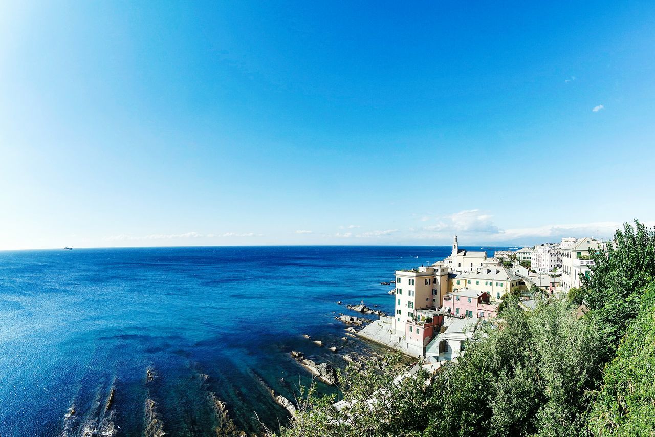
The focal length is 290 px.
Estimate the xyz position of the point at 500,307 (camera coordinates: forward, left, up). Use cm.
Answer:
(3997, -2349, -1204)

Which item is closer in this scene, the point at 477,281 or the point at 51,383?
the point at 51,383

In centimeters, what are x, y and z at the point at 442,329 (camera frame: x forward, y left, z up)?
(4184, -1638, -1573)

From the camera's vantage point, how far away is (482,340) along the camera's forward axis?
920 inches

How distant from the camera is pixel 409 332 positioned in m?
42.8

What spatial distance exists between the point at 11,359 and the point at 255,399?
3715cm

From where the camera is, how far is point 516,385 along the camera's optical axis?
16.5 meters

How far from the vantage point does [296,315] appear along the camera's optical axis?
6512 cm

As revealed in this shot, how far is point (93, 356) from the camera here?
41.9 metres

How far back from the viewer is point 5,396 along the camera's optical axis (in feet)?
103

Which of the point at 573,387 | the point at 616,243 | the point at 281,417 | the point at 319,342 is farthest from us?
the point at 319,342

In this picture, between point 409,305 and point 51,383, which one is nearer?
point 51,383

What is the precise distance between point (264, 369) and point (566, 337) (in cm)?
3337

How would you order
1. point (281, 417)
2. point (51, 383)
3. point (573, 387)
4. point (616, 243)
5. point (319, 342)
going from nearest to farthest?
point (573, 387) < point (616, 243) < point (281, 417) < point (51, 383) < point (319, 342)

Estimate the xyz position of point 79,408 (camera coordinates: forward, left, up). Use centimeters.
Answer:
(2923, 2464, -1885)

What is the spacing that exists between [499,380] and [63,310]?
87501 millimetres

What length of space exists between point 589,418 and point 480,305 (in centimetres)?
3394

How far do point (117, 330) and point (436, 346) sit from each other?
55211 mm

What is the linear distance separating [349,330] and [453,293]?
757 inches

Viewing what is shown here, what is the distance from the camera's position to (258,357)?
42.6 m

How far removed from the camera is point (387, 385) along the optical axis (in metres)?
16.5

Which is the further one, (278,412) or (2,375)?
(2,375)

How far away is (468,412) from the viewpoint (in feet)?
52.3
